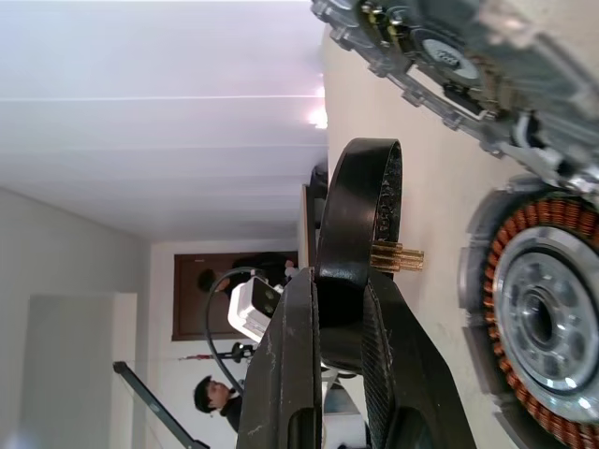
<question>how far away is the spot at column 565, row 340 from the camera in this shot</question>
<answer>11.8 centimeters</answer>
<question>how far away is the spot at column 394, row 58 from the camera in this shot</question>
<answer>11.1 centimeters</answer>
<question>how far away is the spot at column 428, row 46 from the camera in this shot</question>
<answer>9.4 centimeters</answer>
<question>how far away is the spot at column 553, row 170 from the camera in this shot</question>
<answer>10.6 centimeters</answer>
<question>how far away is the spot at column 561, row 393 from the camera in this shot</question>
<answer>12.0 centimeters</answer>
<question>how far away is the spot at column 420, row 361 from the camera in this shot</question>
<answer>6.6 centimeters</answer>
